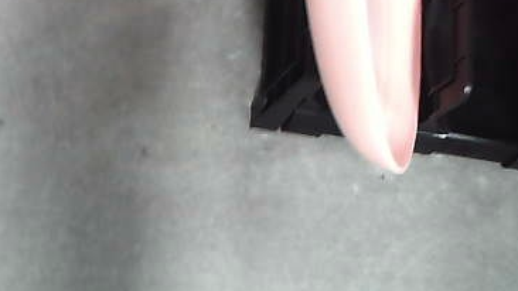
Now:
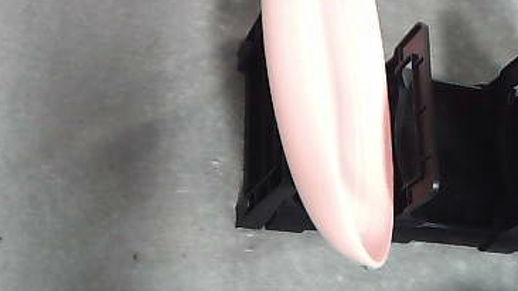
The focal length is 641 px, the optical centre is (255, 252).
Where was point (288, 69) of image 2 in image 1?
out of view
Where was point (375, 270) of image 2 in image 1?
[393, 180]
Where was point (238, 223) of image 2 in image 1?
[253, 123]
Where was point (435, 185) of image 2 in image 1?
[466, 89]
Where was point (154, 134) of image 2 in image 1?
[168, 20]
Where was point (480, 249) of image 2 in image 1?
[503, 165]
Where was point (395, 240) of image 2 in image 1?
[417, 150]
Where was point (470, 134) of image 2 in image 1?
[504, 41]
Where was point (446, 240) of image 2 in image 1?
[469, 154]
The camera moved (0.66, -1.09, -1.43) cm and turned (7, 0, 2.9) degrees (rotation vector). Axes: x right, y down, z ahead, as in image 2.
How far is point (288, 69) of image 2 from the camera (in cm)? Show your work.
Match in image 1: out of view, so can't triangulate
Estimated depth ≈ 25.6 cm
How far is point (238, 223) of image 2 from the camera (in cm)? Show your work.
Match in image 1: (253, 123)
Lens distortion: small
With the camera's turn undone = (253, 123) rotated by (-7, 0, -2.9) degrees = (249, 203)
Disparity in y = 203 - 223 = -20 px
Pixels from centre = 203 - 252 = -49 px
Depth = (focal length * move down - pixels from centre * move ahead) / disparity = (641 * (-1.09) - (-49) * (-1.43)) / (-20) = (-698.69 - 70.07) / (-20) = -768.76 / (-20) = 38.4 cm
